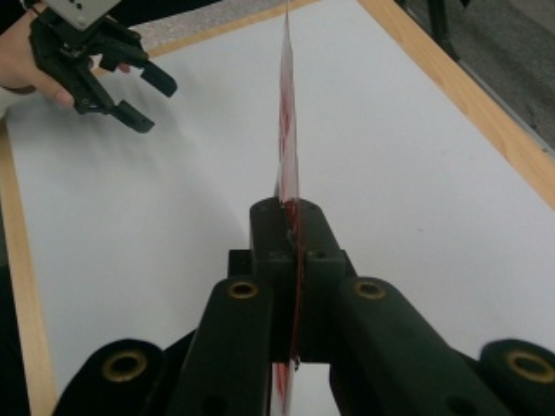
(1) From the camera, how far is point (49, 368)? Round it. Tell me briefly.
Solution: Its depth is about 33 cm.
(2) From the camera, how far is point (91, 132)? Round it. Tell me briefly.
Solution: Its depth is about 43 cm.
(3) From the camera, how far is point (418, 323)? Round it. Tell me briefly.
Solution: Its depth is about 6 cm.
(4) From the camera, how far is point (458, 309)? Round it. Tell me briefly.
Solution: Its depth is about 36 cm.
(5) From the camera, how far is point (292, 267)? Round it. Tell me briefly.
Solution: Its depth is about 8 cm.
(6) From the camera, how far is point (398, 44)? Round it. Tell me briefly.
Solution: Its depth is about 51 cm.
(7) how far away is point (18, 120) from the camera in this shot
Round it. Tell me briefly.
Solution: Looks like 44 cm.
(8) What's the spatial distance between point (458, 309) and point (292, 267)? Round it. Tell me briefly.
Solution: Somewhere around 33 cm.
